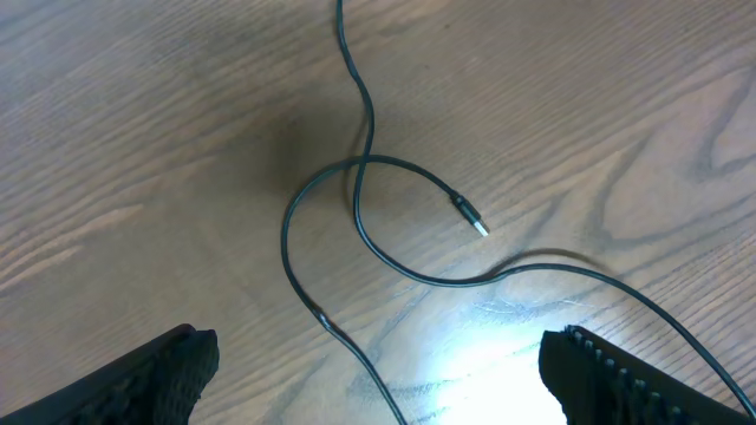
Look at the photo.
Is the gap between the fingertips and the metal-tipped plug at (466,208) smaller than 10 cm? Return a boolean.
false
